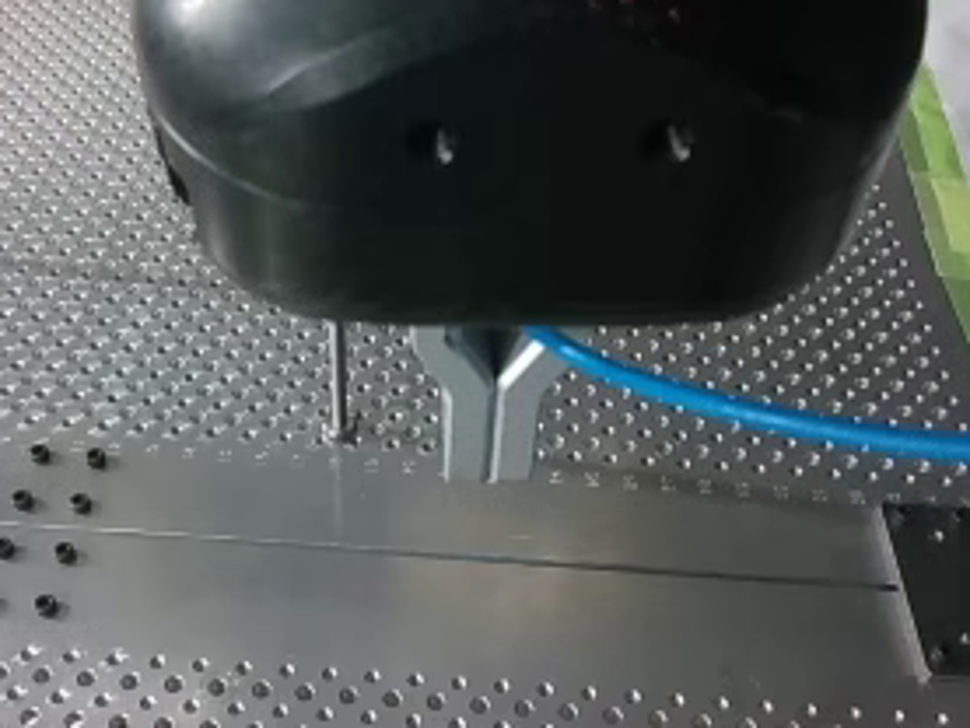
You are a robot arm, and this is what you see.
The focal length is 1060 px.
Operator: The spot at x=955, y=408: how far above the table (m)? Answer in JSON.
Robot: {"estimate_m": 0.000}
